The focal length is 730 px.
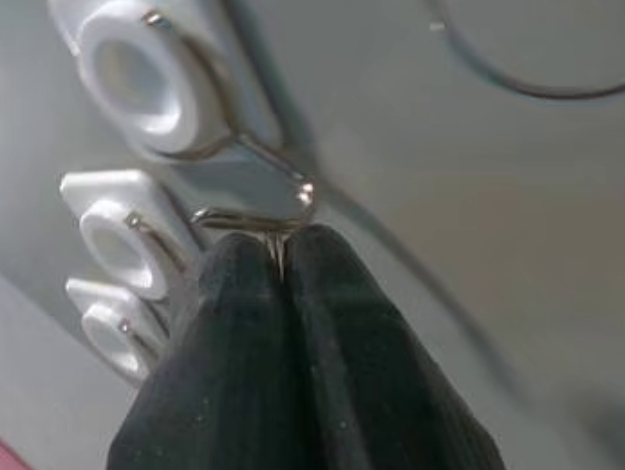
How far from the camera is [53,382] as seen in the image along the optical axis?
362 millimetres

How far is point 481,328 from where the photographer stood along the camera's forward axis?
13.4 centimetres

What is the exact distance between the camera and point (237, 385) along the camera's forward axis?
65mm

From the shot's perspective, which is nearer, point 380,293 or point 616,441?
point 380,293

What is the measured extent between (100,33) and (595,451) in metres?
0.116

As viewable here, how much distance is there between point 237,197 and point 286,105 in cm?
3.4

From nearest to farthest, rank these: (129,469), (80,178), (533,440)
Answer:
(129,469)
(533,440)
(80,178)

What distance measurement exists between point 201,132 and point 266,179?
0.019 m

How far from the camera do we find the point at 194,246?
17.6 centimetres

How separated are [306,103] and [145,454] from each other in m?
0.076

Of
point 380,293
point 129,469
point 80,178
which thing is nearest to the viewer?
point 129,469

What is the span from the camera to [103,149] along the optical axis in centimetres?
17.3

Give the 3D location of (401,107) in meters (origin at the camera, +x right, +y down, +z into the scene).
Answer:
(0.013, -0.019, 0.110)

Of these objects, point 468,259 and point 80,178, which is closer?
point 468,259

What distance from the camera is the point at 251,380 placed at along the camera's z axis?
66 millimetres

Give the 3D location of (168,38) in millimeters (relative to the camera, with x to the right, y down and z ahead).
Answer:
(-24, -32, 118)

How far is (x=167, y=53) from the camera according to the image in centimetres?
11.9

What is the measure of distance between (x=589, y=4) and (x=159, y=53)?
0.217 feet

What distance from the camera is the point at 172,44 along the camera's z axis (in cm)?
11.8

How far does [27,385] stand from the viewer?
401 millimetres

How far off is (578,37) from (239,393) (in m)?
0.056

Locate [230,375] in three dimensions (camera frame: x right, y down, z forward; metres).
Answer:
(-0.007, 0.013, 0.066)

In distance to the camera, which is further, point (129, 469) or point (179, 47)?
point (179, 47)
